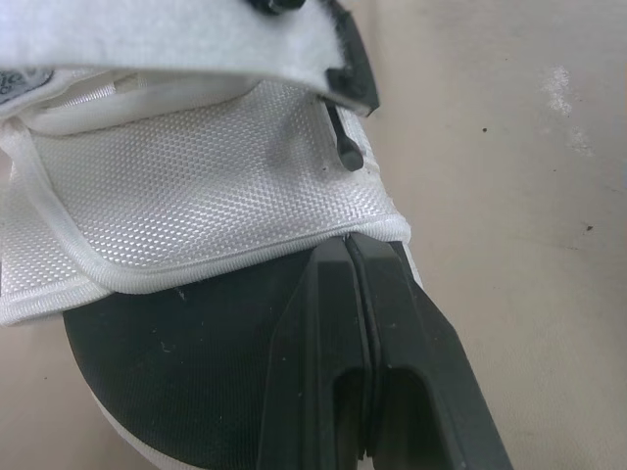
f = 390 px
How far from the camera would you say the surface at [578, 425] is, in millimeters? Answer in a sentence.
The surface at [578, 425] sits about 104 mm away.

How far apart, point to point, are the surface at [197, 216] and the surface at [355, 195], in millimeters? Tell me briefly.
Close to 39 mm.

How far off is the surface at [278, 267] from whoever took this picture, in millimeters? Tell me briefly.
Estimated at 93 mm.

Camera distance of the surface at [113, 268], in millimeters? Tell me briefly.
About 94 mm.

Can you estimate how far the surface at [156, 445] is from the surface at [578, 425], in millimeters? Tell me briefly.
110 mm

Please report the distance between the lens and the surface at [355, 195]. Measure in millimeters. Answer in a sentence.
The camera is 96 mm from the surface at [355, 195].

What's the distance between the surface at [113, 268] and the surface at [278, 267], in millimeters? Tell me briefly.
Roughly 41 mm.

